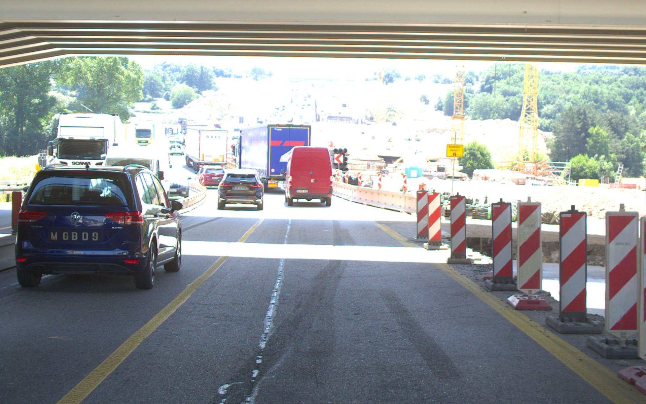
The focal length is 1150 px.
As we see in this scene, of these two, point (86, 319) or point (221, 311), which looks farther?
point (221, 311)

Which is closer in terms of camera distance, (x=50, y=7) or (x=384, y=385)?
(x=384, y=385)

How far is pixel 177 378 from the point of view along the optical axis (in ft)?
28.9

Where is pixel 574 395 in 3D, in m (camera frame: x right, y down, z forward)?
(1.82, 1.41, 8.27)

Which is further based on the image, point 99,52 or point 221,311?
point 99,52

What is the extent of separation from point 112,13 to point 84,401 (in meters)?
25.6

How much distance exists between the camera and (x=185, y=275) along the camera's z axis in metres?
17.5

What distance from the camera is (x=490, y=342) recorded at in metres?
11.0

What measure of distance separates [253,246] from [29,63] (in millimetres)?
21871

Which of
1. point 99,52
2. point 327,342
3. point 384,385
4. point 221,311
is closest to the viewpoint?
point 384,385

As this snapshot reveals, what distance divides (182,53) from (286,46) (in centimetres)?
469

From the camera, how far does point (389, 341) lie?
11.0m

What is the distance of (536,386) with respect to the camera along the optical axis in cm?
863

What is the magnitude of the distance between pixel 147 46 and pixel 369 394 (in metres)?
33.1

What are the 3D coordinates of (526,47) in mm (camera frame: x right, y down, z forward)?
(6247, -4542, 34986)

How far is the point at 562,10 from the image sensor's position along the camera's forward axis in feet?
96.4

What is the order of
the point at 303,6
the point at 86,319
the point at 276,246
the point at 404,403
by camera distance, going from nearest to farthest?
the point at 404,403, the point at 86,319, the point at 276,246, the point at 303,6

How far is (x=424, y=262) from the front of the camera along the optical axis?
68.8ft

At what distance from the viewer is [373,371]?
30.7 feet

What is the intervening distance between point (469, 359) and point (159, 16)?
932 inches

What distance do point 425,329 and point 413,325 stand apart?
1.12ft

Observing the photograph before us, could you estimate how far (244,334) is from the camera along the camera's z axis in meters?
11.4

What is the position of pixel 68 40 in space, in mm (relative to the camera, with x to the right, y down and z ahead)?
(-8452, -5247, 38618)
